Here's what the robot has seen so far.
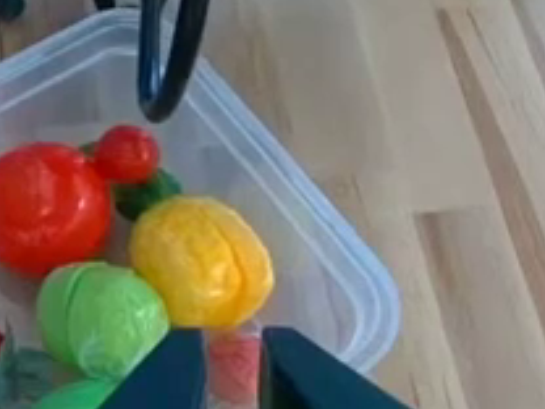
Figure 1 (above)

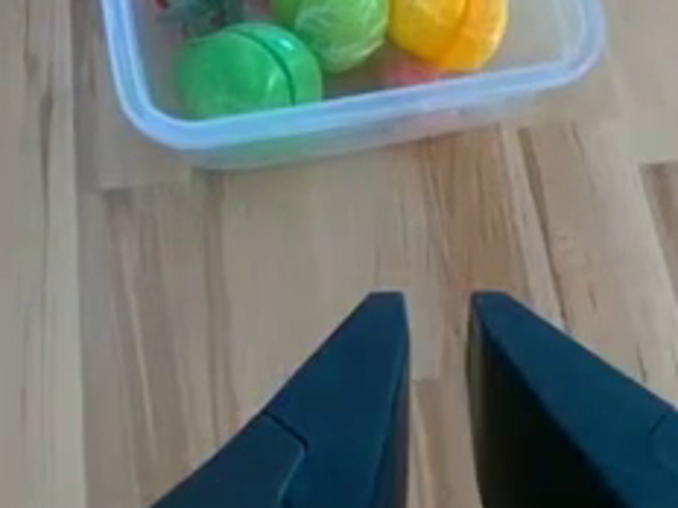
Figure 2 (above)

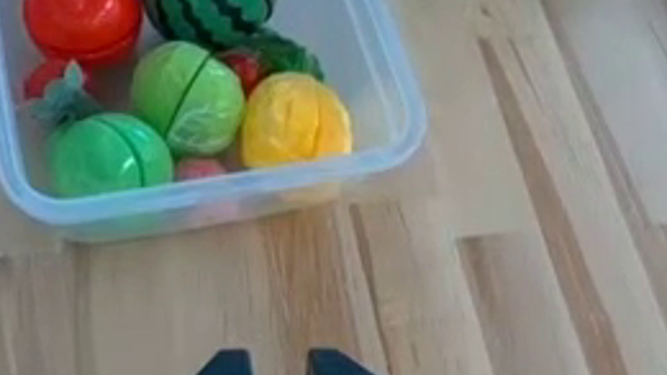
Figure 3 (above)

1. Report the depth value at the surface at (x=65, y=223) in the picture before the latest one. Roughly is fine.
Its depth is about 375 millimeters.
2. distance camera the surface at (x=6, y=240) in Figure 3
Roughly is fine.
I'd estimate 365 millimeters.
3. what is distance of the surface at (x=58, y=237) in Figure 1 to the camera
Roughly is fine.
Roughly 336 millimeters.
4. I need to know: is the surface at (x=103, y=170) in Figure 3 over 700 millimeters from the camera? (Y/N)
N
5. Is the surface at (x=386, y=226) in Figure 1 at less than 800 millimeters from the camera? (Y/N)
Y
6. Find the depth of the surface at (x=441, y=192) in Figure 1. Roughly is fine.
430 millimeters.
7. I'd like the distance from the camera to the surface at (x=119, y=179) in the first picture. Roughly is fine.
Roughly 358 millimeters from the viewpoint.
